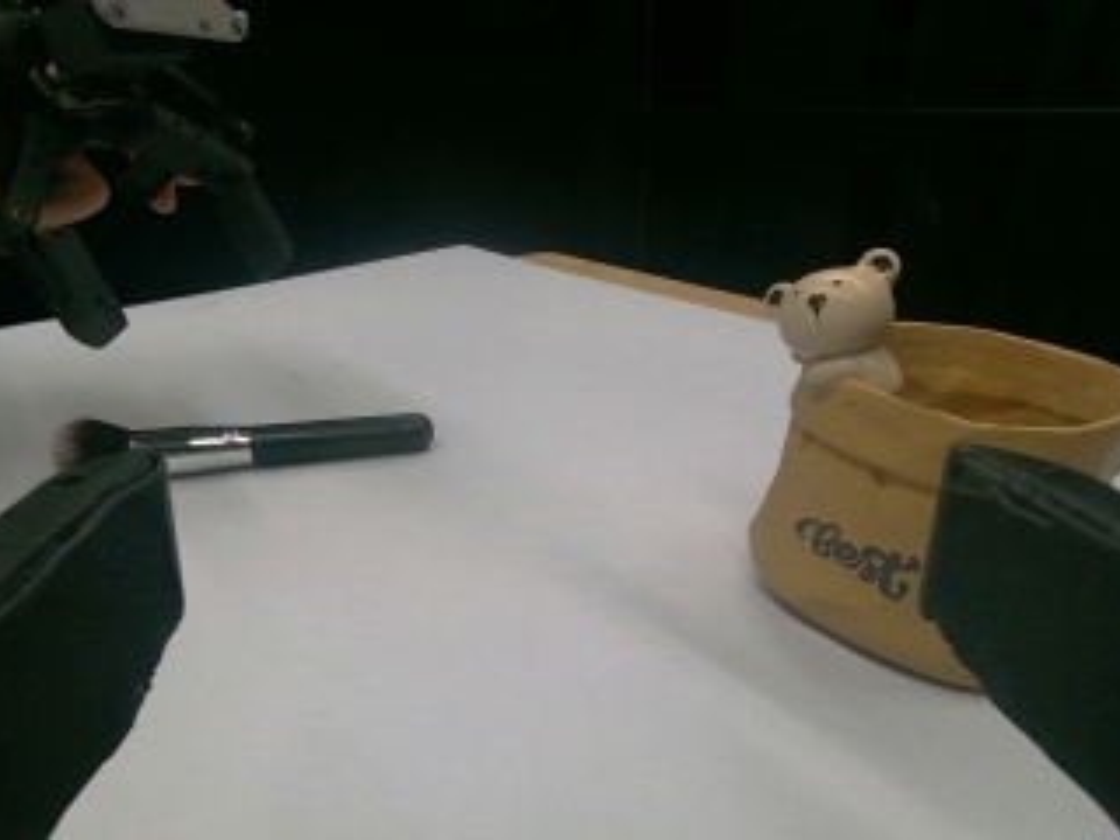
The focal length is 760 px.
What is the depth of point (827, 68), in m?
1.38
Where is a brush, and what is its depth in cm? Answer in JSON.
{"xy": [274, 446], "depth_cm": 32.9}
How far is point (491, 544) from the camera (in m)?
0.27
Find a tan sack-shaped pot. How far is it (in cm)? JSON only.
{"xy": [995, 390], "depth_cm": 21.8}
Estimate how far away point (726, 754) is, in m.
0.18
